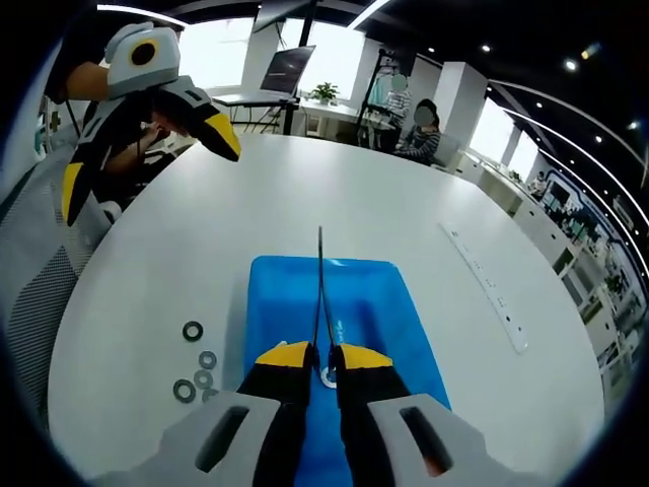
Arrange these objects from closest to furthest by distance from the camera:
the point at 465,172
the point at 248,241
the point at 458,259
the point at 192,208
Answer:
1. the point at 248,241
2. the point at 192,208
3. the point at 458,259
4. the point at 465,172

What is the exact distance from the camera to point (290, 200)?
328 millimetres

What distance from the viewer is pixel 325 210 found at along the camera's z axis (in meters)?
0.326

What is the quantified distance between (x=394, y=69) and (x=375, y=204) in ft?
5.699

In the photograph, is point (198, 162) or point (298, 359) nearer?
point (298, 359)

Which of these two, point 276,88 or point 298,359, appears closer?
point 298,359

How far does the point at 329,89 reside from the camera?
249.8 centimetres

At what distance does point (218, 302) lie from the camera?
17.4 centimetres

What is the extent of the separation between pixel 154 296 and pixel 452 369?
305 millimetres

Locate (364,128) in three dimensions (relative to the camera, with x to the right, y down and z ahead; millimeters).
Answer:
(421, -1284, 2022)

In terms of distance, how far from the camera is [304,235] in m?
0.271

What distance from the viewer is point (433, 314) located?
8.53 inches

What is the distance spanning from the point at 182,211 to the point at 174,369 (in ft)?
0.721

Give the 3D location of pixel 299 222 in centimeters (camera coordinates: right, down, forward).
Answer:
(-3.5, -3.4, 28.8)

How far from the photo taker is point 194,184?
1.024 feet

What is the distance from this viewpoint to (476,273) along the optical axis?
0.293m

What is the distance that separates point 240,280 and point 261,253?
4.5cm
